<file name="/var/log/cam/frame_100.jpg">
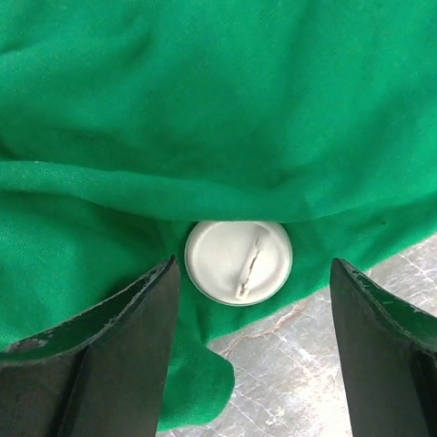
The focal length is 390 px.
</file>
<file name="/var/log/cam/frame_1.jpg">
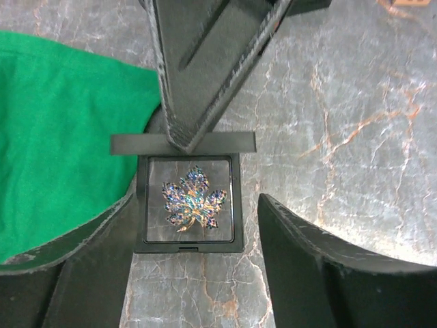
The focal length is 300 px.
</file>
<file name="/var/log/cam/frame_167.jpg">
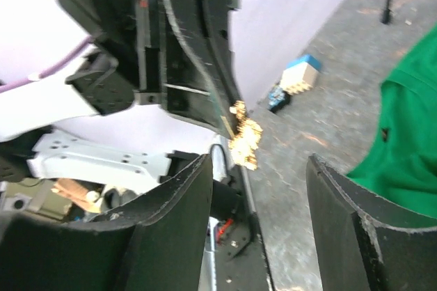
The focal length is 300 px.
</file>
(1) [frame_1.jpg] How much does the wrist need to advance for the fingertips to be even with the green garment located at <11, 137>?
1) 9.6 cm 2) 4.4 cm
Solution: 1
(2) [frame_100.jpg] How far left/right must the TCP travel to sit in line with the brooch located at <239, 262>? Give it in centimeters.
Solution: left: 0.7 cm
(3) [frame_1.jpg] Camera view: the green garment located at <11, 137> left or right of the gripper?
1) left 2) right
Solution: 1
